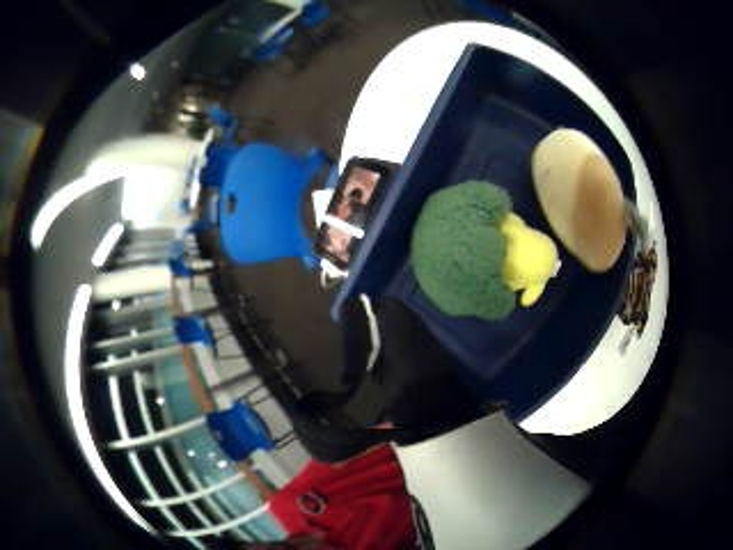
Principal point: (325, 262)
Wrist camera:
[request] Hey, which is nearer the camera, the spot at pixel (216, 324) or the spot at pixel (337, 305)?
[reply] The spot at pixel (337, 305).
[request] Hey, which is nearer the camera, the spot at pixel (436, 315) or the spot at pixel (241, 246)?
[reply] The spot at pixel (436, 315).
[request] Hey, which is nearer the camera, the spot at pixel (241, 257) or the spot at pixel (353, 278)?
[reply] The spot at pixel (353, 278).
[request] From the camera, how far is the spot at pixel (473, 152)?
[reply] 16.9 centimeters.
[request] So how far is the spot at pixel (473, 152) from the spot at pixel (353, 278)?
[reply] 23.9 centimeters.
